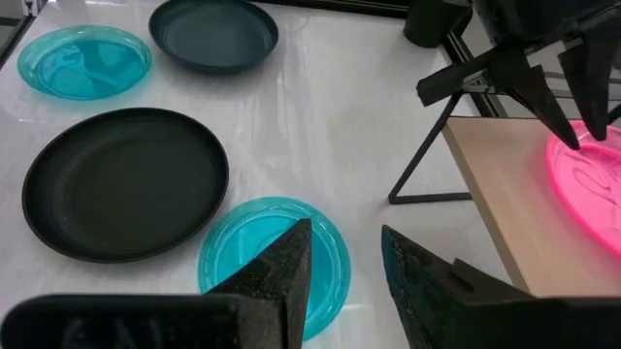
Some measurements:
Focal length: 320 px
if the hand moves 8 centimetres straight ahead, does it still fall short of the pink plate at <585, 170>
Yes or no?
Yes

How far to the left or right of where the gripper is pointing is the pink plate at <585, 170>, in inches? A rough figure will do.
Right: 9 inches

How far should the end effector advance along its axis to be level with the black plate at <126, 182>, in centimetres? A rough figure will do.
23 centimetres

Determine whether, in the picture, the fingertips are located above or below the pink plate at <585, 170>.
Below

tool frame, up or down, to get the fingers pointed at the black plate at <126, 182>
Down

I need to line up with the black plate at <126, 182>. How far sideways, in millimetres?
Left: 220 millimetres

